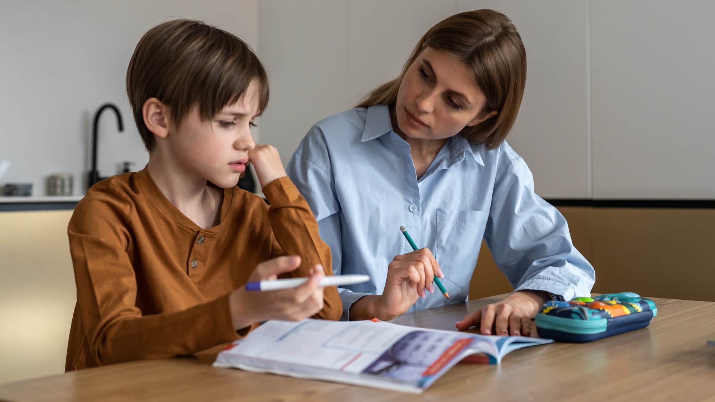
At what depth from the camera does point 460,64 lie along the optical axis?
1341 mm

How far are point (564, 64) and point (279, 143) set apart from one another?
1618 millimetres

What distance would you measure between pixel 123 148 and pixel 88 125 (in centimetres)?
19

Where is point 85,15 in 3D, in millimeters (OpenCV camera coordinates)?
(-1217, -832, 3066)

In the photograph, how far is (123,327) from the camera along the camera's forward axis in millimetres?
881

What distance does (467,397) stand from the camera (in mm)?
694

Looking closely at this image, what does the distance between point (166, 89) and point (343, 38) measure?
2222 millimetres

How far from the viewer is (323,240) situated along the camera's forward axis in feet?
4.82

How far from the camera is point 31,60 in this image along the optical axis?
289cm

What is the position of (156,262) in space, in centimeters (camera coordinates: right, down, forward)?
(-31, 9, 105)

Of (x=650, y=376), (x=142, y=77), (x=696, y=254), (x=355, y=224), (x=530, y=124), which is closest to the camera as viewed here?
(x=650, y=376)

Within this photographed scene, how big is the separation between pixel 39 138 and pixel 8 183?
0.26 m

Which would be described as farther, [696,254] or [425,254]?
[696,254]

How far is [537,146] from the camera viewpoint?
251 cm

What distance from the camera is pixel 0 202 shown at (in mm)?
2518

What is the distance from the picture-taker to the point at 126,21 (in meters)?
3.21

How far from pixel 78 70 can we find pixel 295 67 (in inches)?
40.1

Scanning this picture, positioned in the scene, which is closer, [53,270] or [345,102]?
[53,270]

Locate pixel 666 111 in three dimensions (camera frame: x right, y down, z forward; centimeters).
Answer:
(98, -28, 218)

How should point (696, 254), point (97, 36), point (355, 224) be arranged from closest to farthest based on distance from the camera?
point (355, 224) < point (696, 254) < point (97, 36)

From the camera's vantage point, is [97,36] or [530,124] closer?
[530,124]

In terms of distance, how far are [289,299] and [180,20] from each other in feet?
2.15

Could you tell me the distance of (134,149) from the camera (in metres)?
3.23
